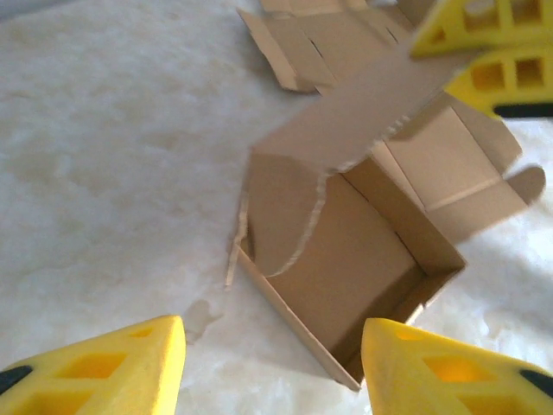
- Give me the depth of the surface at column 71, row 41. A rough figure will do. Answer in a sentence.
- The surface at column 71, row 41 sits about 16 inches away.
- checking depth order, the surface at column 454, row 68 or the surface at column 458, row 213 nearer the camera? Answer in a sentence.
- The surface at column 454, row 68 is closest.
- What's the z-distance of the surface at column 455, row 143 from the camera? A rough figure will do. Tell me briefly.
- Roughly 18 inches.
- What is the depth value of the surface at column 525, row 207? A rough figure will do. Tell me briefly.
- 17 inches or so.
